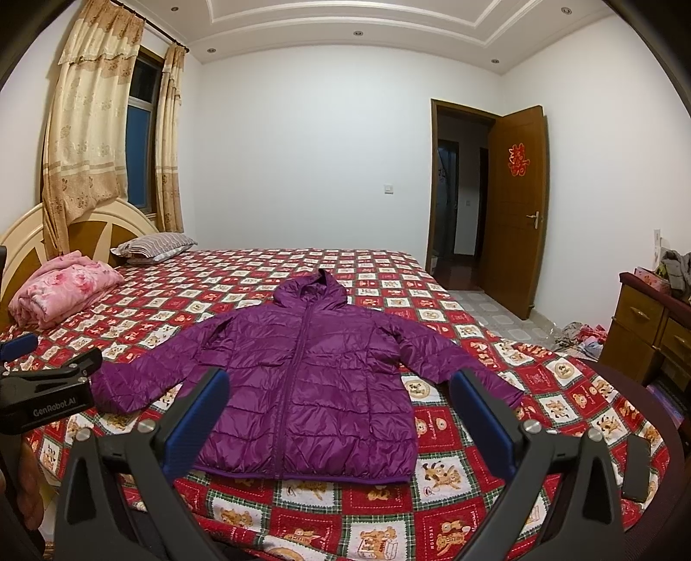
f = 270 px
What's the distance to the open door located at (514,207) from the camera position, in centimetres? 204.9
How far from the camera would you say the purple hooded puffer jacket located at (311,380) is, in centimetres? 44.5
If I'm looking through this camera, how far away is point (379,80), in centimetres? 192.5
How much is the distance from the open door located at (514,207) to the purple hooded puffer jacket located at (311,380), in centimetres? 258.8
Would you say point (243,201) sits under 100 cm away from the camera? No
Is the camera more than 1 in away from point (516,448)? Yes
